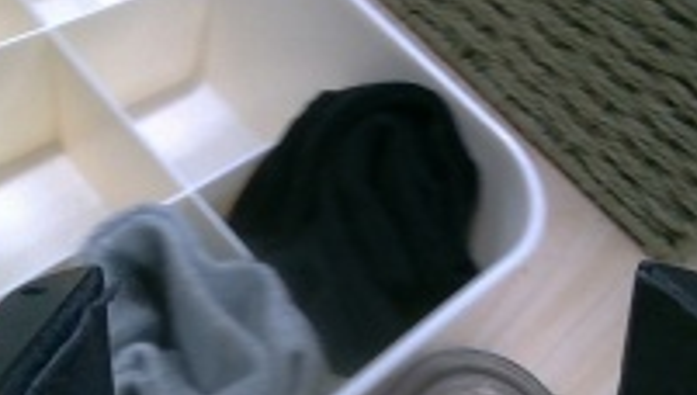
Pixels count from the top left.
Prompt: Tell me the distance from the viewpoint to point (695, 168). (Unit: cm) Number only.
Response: 25.8

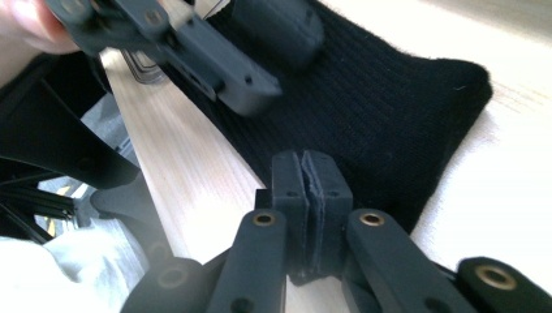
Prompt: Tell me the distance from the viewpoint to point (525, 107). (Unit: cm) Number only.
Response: 9.8

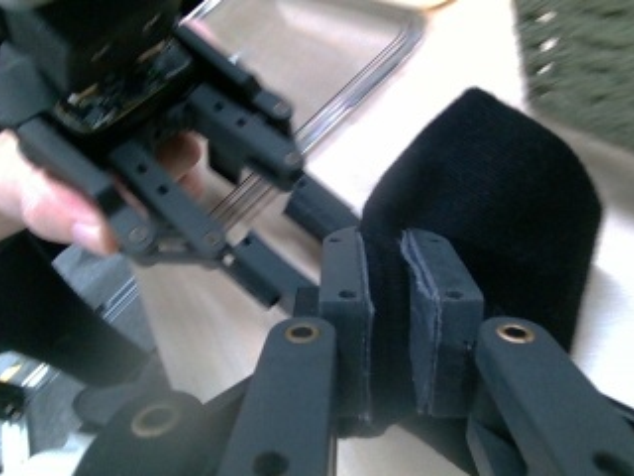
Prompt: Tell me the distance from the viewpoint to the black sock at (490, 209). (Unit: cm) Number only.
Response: 9.3

